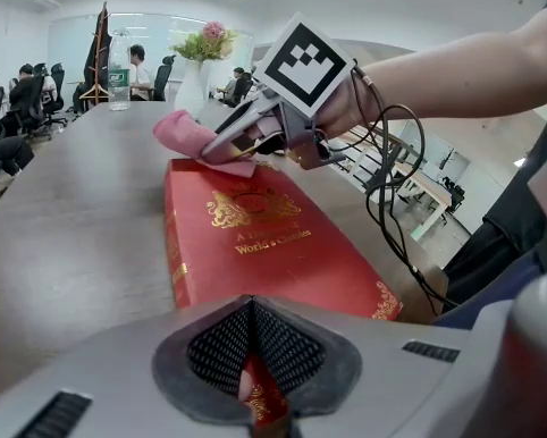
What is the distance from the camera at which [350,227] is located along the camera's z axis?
32.2cm

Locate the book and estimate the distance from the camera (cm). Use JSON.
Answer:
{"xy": [264, 244], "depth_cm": 15.3}

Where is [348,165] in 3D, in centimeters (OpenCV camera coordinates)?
(129.9, -90.4, 275.1)

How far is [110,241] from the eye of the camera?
0.136 meters

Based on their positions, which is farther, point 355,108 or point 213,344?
point 355,108

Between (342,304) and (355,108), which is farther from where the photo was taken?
(355,108)

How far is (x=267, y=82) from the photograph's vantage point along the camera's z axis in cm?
11.7

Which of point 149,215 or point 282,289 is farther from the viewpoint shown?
point 149,215

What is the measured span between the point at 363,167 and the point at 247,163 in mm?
3233

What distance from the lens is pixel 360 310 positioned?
128mm

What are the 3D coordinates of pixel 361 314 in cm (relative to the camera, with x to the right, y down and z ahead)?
(7.3, 7.8, 12.5)

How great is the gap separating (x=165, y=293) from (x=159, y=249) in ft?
0.166

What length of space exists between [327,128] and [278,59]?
10.2 centimetres

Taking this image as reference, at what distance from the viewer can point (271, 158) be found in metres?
0.439

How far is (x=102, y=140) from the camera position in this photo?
0.261 metres

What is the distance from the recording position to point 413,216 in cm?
299.2

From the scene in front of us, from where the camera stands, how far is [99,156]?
0.222m

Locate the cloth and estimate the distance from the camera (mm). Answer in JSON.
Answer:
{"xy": [186, 135], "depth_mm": 178}

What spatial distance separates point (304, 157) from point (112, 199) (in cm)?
26.3
